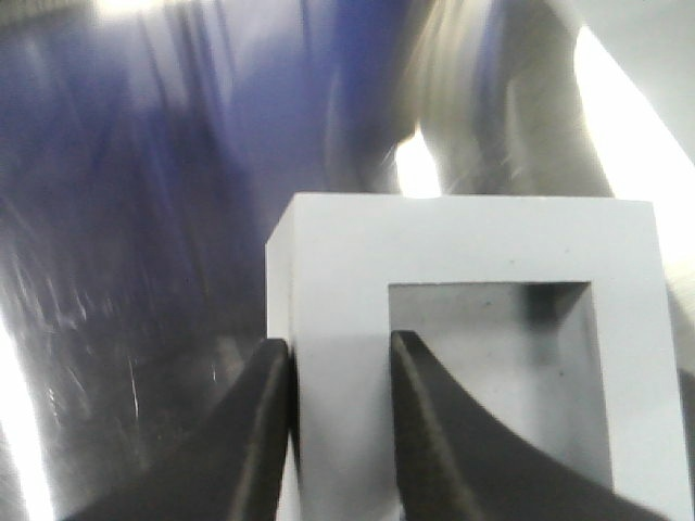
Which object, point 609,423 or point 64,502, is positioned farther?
point 64,502

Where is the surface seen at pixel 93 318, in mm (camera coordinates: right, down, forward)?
(-133, 46, 298)

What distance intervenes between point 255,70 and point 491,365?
13.24 inches

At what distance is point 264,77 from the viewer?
0.409 metres

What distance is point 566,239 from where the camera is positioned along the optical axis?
125 mm

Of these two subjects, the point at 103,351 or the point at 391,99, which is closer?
the point at 103,351

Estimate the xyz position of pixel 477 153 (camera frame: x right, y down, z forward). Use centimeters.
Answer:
(10.9, -6.3, 40.7)

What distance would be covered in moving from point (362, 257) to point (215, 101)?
0.307 meters

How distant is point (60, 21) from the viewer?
0.399 meters

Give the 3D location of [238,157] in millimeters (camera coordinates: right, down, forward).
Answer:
(-66, -54, 369)

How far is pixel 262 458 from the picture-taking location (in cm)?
7.7

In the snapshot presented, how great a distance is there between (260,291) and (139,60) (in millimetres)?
203

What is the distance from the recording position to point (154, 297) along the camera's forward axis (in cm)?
30.9

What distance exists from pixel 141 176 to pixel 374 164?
0.521ft

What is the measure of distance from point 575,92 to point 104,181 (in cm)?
37.6

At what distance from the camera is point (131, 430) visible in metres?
0.274

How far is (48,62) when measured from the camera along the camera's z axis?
0.379 meters

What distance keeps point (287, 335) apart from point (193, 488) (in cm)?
5.7

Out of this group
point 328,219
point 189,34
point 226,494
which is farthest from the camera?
point 189,34

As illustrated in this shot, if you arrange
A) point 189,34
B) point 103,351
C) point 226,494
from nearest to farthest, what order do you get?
point 226,494
point 103,351
point 189,34

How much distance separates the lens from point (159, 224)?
0.333 m

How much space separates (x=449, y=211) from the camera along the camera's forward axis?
12.0 cm

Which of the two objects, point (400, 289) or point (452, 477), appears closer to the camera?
point (452, 477)
